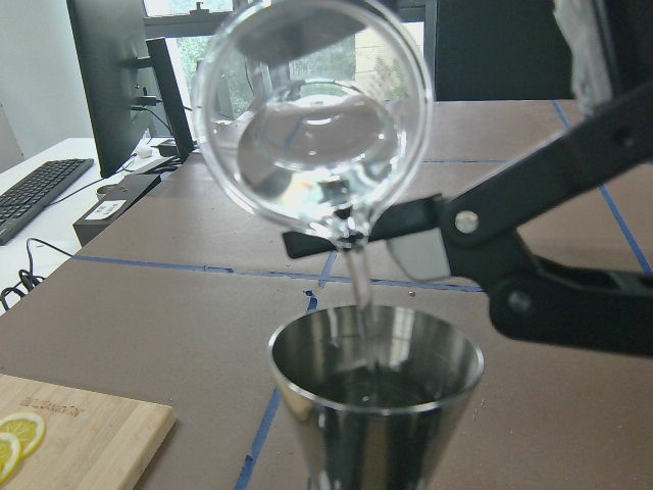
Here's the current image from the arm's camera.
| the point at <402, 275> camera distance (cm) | 62 |
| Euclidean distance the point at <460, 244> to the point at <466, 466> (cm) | 35 |
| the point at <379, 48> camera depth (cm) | 11 |
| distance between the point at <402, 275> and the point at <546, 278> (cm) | 52 |
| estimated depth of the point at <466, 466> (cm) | 39 |
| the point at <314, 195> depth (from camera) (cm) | 11 |
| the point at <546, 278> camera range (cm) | 10 |
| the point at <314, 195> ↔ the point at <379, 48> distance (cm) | 4 |
